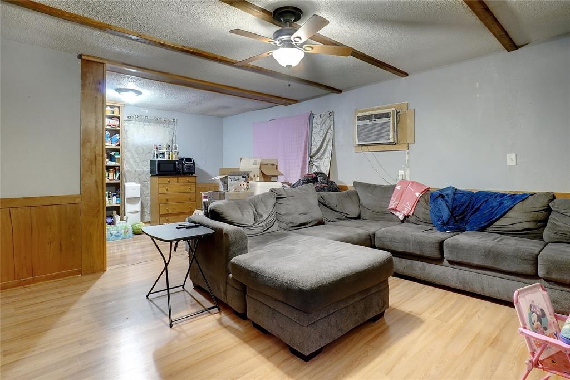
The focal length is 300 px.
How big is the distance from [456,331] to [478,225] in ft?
4.33

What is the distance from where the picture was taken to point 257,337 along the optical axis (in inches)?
78.4

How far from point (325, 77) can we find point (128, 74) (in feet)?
8.11

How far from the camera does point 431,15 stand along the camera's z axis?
7.88 feet

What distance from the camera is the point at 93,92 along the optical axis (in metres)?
3.25

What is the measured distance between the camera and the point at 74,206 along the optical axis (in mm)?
3172

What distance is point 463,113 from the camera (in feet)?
11.3

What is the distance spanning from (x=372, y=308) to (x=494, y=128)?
2482 millimetres

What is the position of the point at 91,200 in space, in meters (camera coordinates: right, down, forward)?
(-2.09, 0.12, 3.27)

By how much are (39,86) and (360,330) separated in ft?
11.9

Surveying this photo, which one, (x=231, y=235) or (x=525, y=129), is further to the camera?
(x=525, y=129)

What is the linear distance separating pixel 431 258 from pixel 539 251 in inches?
31.4

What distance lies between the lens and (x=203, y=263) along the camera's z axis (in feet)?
8.50

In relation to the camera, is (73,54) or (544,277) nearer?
(544,277)

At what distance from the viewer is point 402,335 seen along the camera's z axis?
199 centimetres

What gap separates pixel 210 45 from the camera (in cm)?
297

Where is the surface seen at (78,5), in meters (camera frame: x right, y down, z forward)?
(-1.53, -1.36, 2.24)

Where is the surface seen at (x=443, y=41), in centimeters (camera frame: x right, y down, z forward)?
(152, -142, 290)

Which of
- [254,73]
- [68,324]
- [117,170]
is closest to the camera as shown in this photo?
[68,324]

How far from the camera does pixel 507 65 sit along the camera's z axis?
10.3 feet

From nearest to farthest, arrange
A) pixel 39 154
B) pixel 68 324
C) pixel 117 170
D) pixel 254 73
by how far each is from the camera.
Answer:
pixel 68 324 < pixel 39 154 < pixel 254 73 < pixel 117 170

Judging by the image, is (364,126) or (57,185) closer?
(57,185)

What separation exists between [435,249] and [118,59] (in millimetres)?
3783
